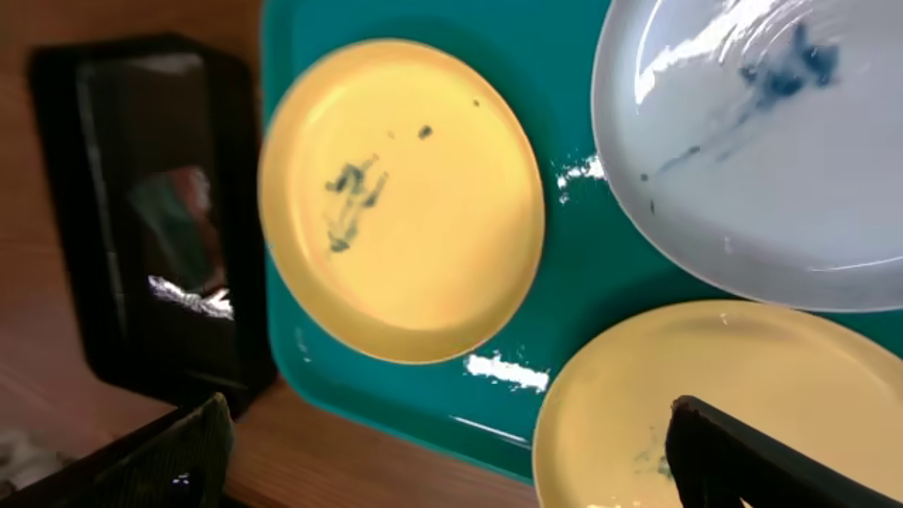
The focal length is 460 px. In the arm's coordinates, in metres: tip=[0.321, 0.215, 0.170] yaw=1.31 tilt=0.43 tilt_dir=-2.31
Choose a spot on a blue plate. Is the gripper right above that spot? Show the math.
Blue plate: pixel (764, 155)
Going straight down, the gripper lands at: (567, 248)
Gap right in the image: about 0.084 m
Gap up in the image: about 0.051 m
Image right, in the arm's axes = (cos(yaw), sin(yaw)) = (cos(1.31), sin(1.31)) = (0.258, 0.966)
Image up, in the arm's axes = (-sin(yaw), cos(yaw)) = (-0.966, 0.258)
Move = gap right * image right + gap up * image up = 0.084 * (0.258, 0.966) + 0.051 * (-0.966, 0.258) = (-0.028, 0.094) m
Target = tip + move = (0.321, 0.215) + (-0.028, 0.094) = (0.293, 0.309) m
Length of the move = sqrt((-0.028)^2 + 0.094^2) = 0.098 m
Lined up (within 0.02 m)? 0.098 >= 0.02, so no
